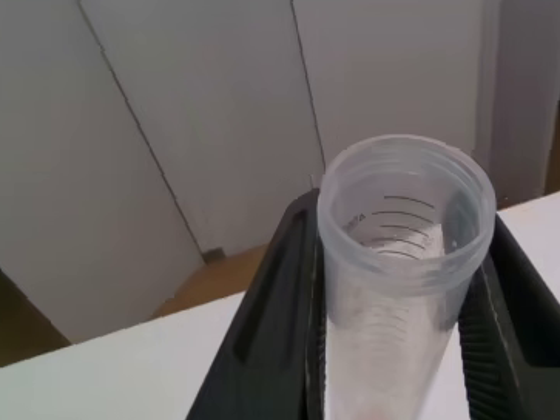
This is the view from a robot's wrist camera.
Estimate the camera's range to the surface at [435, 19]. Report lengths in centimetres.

approx. 89.6cm

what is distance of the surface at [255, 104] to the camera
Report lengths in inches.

approx. 46.6in

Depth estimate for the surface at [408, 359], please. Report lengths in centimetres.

approx. 10.6cm

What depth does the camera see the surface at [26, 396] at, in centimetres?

approx. 40.5cm

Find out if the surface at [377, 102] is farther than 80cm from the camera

yep

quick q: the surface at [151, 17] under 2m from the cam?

yep

